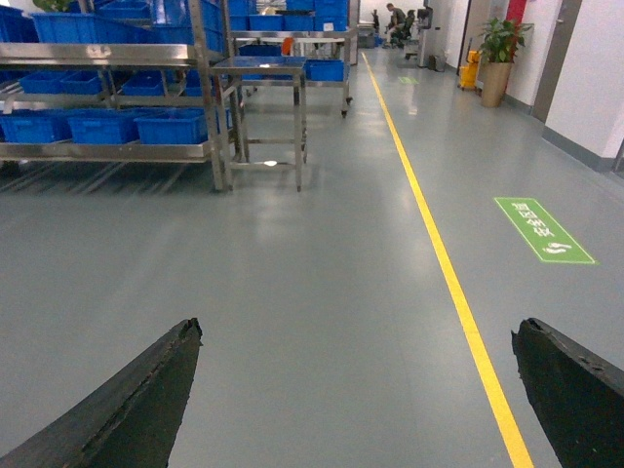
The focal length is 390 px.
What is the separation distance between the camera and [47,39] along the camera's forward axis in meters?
2.12

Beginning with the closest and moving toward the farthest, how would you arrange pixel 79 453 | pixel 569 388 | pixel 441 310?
1. pixel 79 453
2. pixel 569 388
3. pixel 441 310

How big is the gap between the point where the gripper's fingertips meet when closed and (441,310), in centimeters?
162.5

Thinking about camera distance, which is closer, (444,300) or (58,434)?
(58,434)

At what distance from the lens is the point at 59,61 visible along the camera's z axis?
2.11 m

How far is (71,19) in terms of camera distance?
203.5 cm

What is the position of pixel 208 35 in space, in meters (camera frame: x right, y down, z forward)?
(-0.719, -1.357, 2.541)

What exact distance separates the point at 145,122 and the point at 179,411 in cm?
255.3

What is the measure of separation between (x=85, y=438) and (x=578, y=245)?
2488 millimetres

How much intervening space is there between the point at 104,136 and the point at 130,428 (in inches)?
108.00

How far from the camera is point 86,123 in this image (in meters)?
2.36

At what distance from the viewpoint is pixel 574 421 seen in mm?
81

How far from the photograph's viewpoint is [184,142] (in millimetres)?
2363

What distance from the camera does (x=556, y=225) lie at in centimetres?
227.9

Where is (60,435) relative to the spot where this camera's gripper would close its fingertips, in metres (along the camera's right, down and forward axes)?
(-0.050, 0.008, -0.039)

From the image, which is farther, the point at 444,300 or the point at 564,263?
the point at 564,263

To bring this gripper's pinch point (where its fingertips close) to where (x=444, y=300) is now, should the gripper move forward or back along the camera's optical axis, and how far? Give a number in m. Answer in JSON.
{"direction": "forward", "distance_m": 1.575}

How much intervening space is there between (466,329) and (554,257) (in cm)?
81.1

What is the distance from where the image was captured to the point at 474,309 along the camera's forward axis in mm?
1627

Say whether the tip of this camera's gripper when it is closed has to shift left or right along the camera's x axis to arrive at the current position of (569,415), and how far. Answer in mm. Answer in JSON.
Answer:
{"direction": "right", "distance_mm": 44}

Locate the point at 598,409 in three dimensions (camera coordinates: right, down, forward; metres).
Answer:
(0.054, 0.032, 0.075)

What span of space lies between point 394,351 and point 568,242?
4.398 ft

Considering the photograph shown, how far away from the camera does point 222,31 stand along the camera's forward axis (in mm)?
2710

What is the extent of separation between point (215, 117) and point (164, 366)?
2.54m

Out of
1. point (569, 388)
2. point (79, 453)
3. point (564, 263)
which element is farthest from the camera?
point (564, 263)

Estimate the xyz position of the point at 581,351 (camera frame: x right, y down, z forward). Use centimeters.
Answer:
(5.8, 2.4, 8.6)
